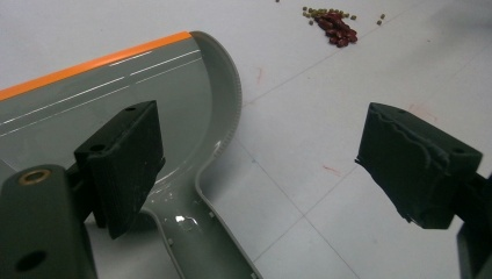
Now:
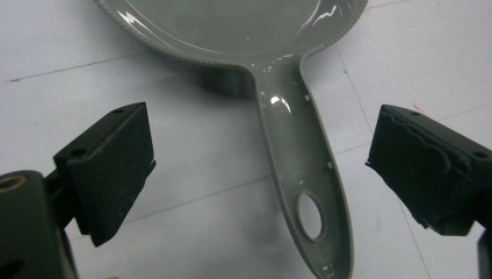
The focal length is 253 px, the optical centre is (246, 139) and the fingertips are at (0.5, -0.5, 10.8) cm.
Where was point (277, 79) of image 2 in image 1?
[181, 202]
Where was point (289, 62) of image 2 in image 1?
[186, 183]
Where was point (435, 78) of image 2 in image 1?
[331, 136]
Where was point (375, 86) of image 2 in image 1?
[284, 163]
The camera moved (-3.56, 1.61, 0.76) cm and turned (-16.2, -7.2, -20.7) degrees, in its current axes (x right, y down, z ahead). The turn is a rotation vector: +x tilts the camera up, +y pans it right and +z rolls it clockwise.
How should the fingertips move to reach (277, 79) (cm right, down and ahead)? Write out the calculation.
Same point in image 1: (181, 202)
Lens distortion: small
Corrected for the turn = (181, 202) rotated by (16.2, 7.2, 20.7) degrees = (210, 110)
Parallax in x = 210 - 277 = -67 px
Pixels from centre = 210 - 246 = -36 px
Depth = (focal length * move right - pixels from centre * move ahead) / parallax = (253 * (-3.56) - (-36) * 0.76) / (-67) = (-900.68 - (-27.36)) / (-67) = -873.32 / (-67) = 13.0 cm
Right of the camera = (x - centre x) * depth / focal length = (277 - 246) * 13.0 / 253 = 1.6 cm
Down from the camera = (y - centre y) * depth / focal length = (79 - 139) * 13.0 / 253 = -3.1 cm
From the fingertips = (right, down, depth) - fingertips = (1.6, -3.1, 13.0) - (0.5, -0.5, 10.8) = (1.1, -2.6, 2.2) cm
Between the fingers? no
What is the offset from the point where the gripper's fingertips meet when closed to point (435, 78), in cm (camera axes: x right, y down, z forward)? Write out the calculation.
Same point in image 1: (331, 136)
Lens distortion: small
Corrected for the turn = (331, 136) rotated by (16.2, 7.2, 20.7) degrees = (379, 101)
Parallax in x = 379 - 435 = -56 px
Pixels from centre = 379 - 246 = 133 px
Depth = (focal length * move right - pixels from centre * move ahead) / parallax = (253 * (-3.56) - 133 * 0.76) / (-56) = (-900.68 - 101.08) / (-56) = -1001.76 / (-56) = 17.9 cm
Right of the camera: about 13.6 cm
Down from the camera: about -4.4 cm
From the fingertips = (right, down, depth) - fingertips = (13.6, -4.4, 17.9) - (0.5, -0.5, 10.8) = (13.1, -3.9, 7.1) cm
Between the fingers? no
